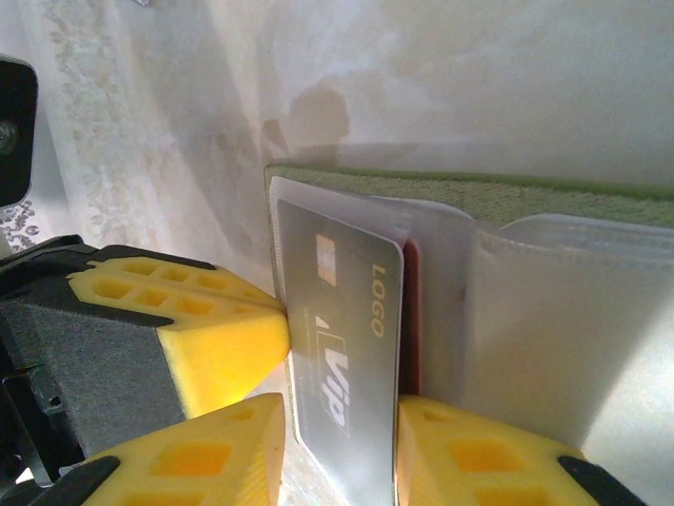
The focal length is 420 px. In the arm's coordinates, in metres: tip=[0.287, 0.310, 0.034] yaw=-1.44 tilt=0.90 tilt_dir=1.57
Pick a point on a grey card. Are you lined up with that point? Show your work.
Grey card: at (342, 316)
Spot straight below the gripper: (368, 398)
Offset right in the image ≈ -0.013 m
Offset up in the image ≈ 0.016 m
Image right, in the arm's axes = (cos(yaw), sin(yaw)) = (cos(-1.44), sin(-1.44)) = (0.130, -0.991)
Image up, in the arm's axes = (-sin(yaw), cos(yaw)) = (0.991, 0.130)
Move = offset right × image right + offset up × image up = -0.013 × (0.130, -0.991) + 0.016 × (0.991, 0.130) = (0.014, 0.015) m
Goal = tip + move = (0.287, 0.310) + (0.014, 0.015) = (0.301, 0.325) m
Length of the move = √(0.014² + 0.015²) = 0.021 m
Lined up (within 0.02 m)? 0.021 ≥ 0.02, so no
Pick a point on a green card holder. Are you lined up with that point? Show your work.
Green card holder: at (474, 190)
Spot straight below the gripper: (368, 398)
Offset right in the image ≈ 0.014 m
Offset up in the image ≈ 0.050 m
Image right, in the arm's axes = (cos(yaw), sin(yaw)) = (cos(-1.44), sin(-1.44)) = (0.130, -0.991)
Image up, in the arm's axes = (-sin(yaw), cos(yaw)) = (0.991, 0.130)
Move = offset right × image right + offset up × image up = 0.014 × (0.130, -0.991) + 0.050 × (0.991, 0.130) = (0.051, -0.007) m
Goal = tip + move = (0.287, 0.310) + (0.051, -0.007) = (0.338, 0.303) m
Length of the move = √(0.051² + (-0.007)²) = 0.051 m
Lined up (within 0.02 m)? 0.051 ≥ 0.02, so no
